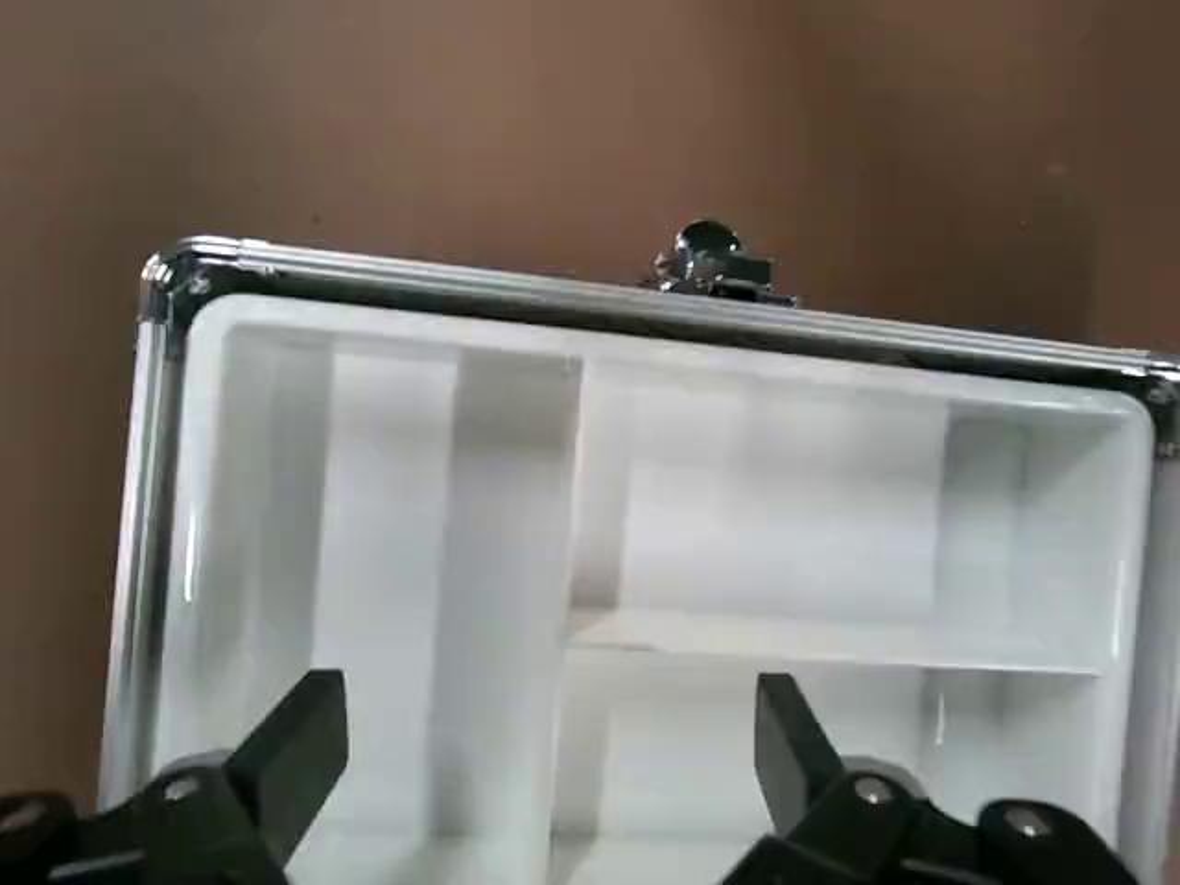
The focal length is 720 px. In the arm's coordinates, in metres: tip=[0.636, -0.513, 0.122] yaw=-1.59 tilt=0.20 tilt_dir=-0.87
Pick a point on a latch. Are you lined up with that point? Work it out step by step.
Latch: at (716, 266)
Going straight down, the gripper lands at: (545, 644)
Offset right in the picture ≈ 0.038 m
Offset up in the picture ≈ 0.094 m
Picture right, in the arm's axes = (cos(yaw), sin(yaw)) = (cos(-1.59), sin(-1.59)) = (-0.019, -1.000)
Picture up, in the arm's axes = (-sin(yaw), cos(yaw)) = (1.000, -0.019)
Move = offset right × picture right + offset up × picture up = 0.038 × (-0.019, -1.000) + 0.094 × (1.000, -0.019) = (0.093, -0.040) m
New position = tip + move = (0.636, -0.513) + (0.093, -0.040) = (0.729, -0.553) m
Distance to move = √(0.093² + (-0.040)²) = 0.101 m
Lined up (within 0.02 m)? 0.101 ≥ 0.02, so no
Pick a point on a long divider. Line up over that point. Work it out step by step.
Long divider: at (565, 681)
Going straight down, the gripper lands at: (545, 644)
Offset right in the picture ≈ 0.005 m
Offset up in the picture ≈ -0.011 m
Picture right, in the arm's axes = (cos(yaw), sin(yaw)) = (cos(-1.59), sin(-1.59)) = (-0.019, -1.000)
Picture up, in the arm's axes = (-sin(yaw), cos(yaw)) = (1.000, -0.019)
Move = offset right × picture right + offset up × picture up = 0.005 × (-0.019, -1.000) + (-0.011) × (1.000, -0.019) = (-0.011, -0.005) m
New position = tip + move = (0.636, -0.513) + (-0.011, -0.005) = (0.625, -0.518) m
Distance to move = √((-0.011)² + (-0.005)²) = 0.012 m
Already lined up (within 0.02 m)? 0.012 < 0.02, so yes
